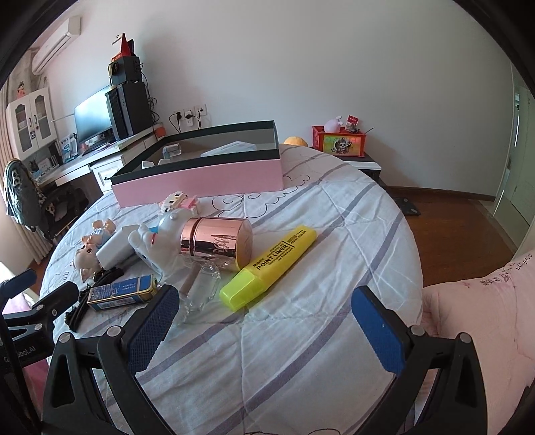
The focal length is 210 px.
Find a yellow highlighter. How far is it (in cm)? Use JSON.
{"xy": [257, 277], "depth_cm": 15.2}
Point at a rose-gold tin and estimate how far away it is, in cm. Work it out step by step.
Pixel: (223, 240)
Opposite edges: (214, 262), (218, 217)
Span in the image = √((218 − 214)² + (262 − 217)²) = 45 px
Real span ≈ 3.7 cm
Depth = focal length × real span ÷ span in the image = 210 × 3.7 ÷ 45 = 17.3 cm
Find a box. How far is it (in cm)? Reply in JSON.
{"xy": [136, 290], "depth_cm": 14.9}
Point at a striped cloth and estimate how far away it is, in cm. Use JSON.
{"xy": [287, 364], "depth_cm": 10.8}
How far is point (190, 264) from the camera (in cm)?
16.9
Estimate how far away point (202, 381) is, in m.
0.10
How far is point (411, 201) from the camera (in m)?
1.45
